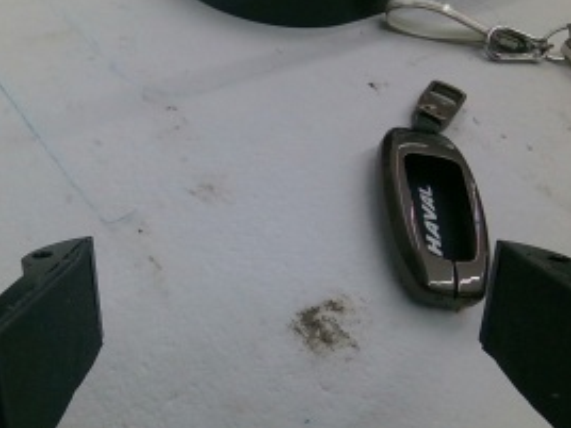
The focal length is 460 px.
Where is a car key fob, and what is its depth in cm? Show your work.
Position in the image: (431, 199)
Edges: (385, 205), (475, 190)
Size in the image = √((475 - 385)² + (205 - 190)²) = 91 px
Actual size ≈ 3.9 cm
Depth = focal length · actual size / size in the image = 460 · 3.9 / 91 = 19.7 cm
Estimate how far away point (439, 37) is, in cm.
30.3
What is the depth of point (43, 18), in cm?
25.7
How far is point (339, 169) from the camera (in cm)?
21.1
